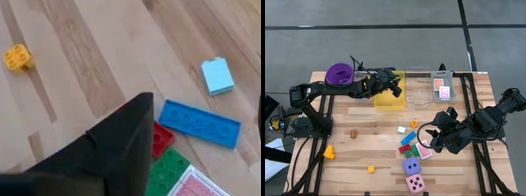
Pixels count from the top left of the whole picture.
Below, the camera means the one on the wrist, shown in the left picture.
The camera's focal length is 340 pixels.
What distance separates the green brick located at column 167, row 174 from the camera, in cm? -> 38.4
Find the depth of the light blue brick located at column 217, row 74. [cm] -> 43.2
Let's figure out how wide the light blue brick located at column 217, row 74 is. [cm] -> 3.3
